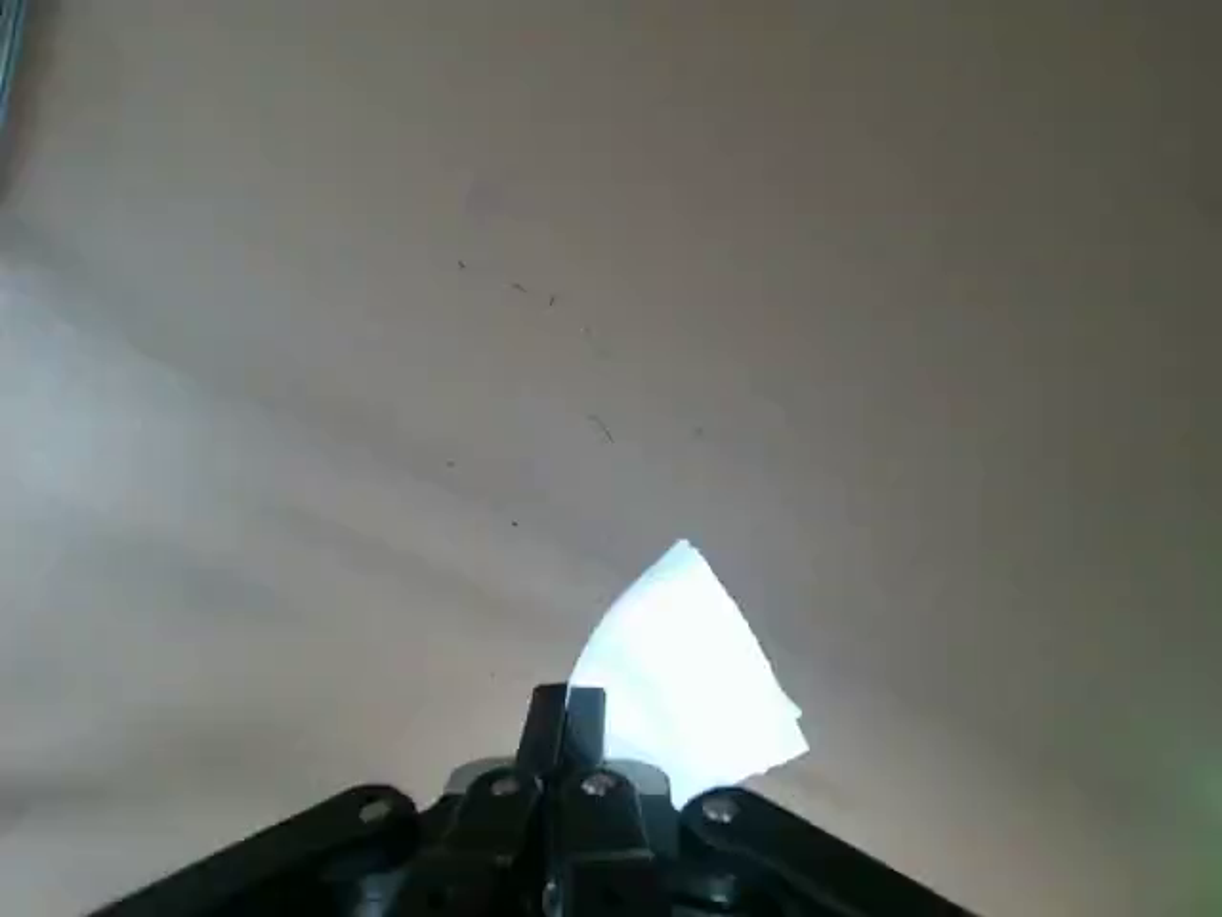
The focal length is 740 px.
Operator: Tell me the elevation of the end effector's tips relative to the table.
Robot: 30.8 cm
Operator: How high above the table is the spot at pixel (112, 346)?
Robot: 0.0 cm
